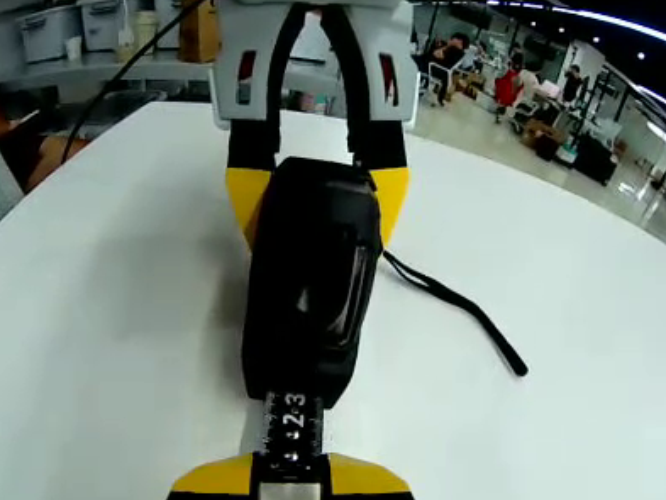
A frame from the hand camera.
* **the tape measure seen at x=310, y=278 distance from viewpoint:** 12 cm
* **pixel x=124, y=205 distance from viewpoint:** 24 cm
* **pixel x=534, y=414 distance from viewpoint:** 17 cm
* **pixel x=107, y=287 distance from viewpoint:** 18 cm
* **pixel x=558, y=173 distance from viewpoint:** 354 cm
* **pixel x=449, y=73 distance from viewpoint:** 414 cm
